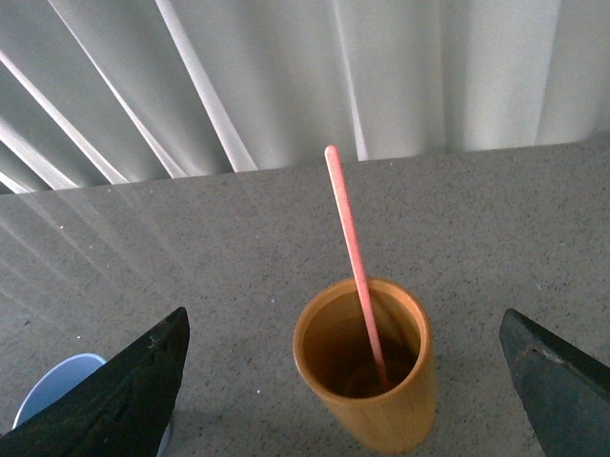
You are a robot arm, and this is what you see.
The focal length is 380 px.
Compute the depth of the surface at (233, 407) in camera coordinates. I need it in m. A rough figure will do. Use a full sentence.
From where the picture was taken, the surface at (233, 407) is about 0.36 meters away.
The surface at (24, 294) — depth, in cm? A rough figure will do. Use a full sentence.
Relative to the camera, the surface at (24, 294) sits at a depth of 56 centimeters.
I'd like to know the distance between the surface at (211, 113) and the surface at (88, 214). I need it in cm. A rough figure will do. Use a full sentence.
The direct distance between the surface at (211, 113) and the surface at (88, 214) works out to 31 centimeters.
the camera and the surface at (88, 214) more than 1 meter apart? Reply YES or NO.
NO
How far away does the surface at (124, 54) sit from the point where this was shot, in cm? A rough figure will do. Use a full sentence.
In camera coordinates, the surface at (124, 54) has a depth of 47 centimeters.
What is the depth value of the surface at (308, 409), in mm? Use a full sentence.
Along the camera's viewing axis, the surface at (308, 409) is 333 millimeters out.
